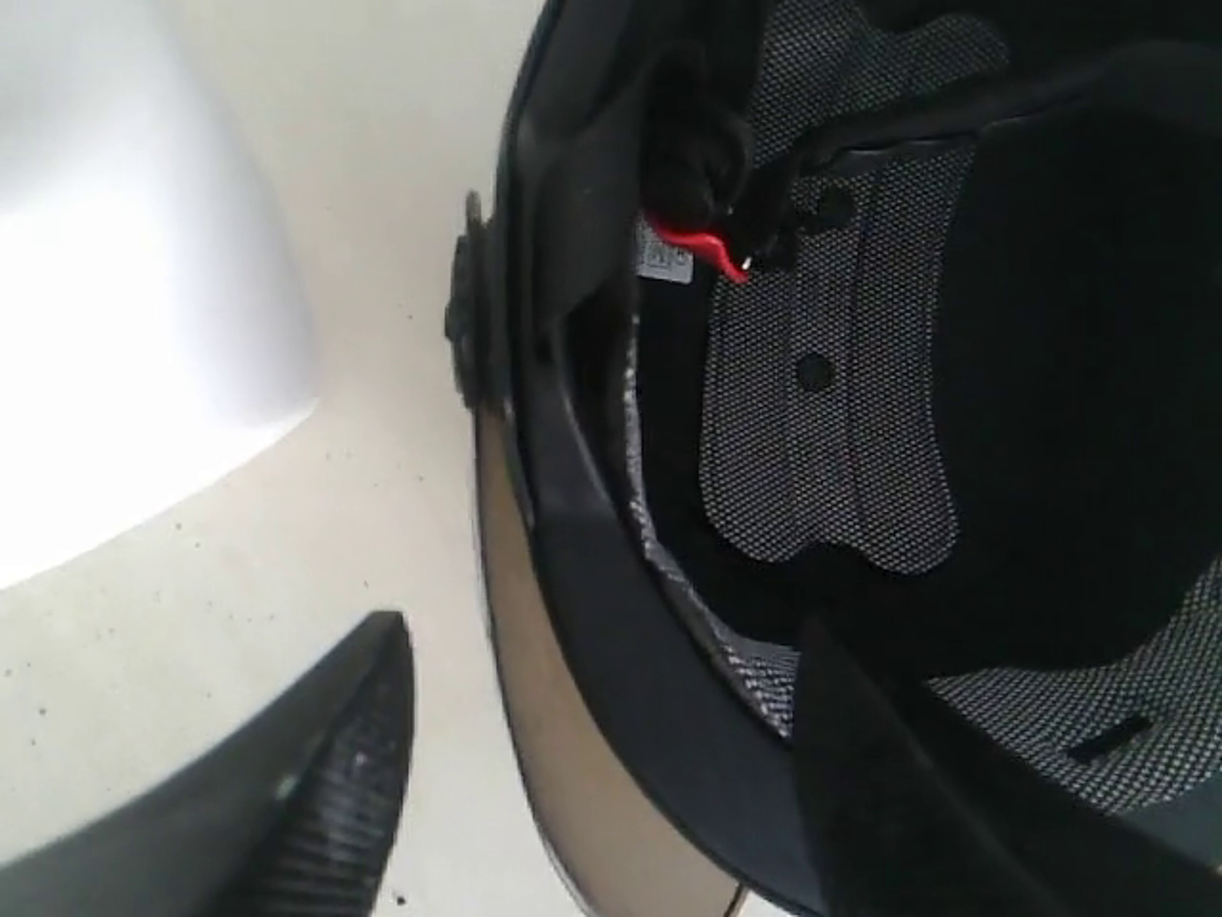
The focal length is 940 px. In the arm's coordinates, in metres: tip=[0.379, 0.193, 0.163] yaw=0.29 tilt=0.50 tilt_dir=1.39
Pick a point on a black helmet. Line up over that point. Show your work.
Black helmet: at (833, 323)
Where the gripper would land: (459, 568)
Error right in the image ≈ 0.115 m
Error up in the image ≈ 0.079 m
Image right, in the arm's axes = (cos(yaw), sin(yaw)) = (cos(0.29), sin(0.29)) = (0.958, 0.286)
Image up, in the arm's axes = (-sin(yaw), cos(yaw)) = (-0.286, 0.958)
Move = error right × image right + error up × image up = 0.115 × (0.958, 0.286) + 0.079 × (-0.286, 0.958) = (0.088, 0.109) m
Goal = tip + move = (0.379, 0.193) + (0.088, 0.109) = (0.467, 0.302) m
Length of the move = √(0.088² + 0.109²) = 0.140 m
Lined up before the move (within 0.02 m)? 0.140 ≥ 0.02, so no
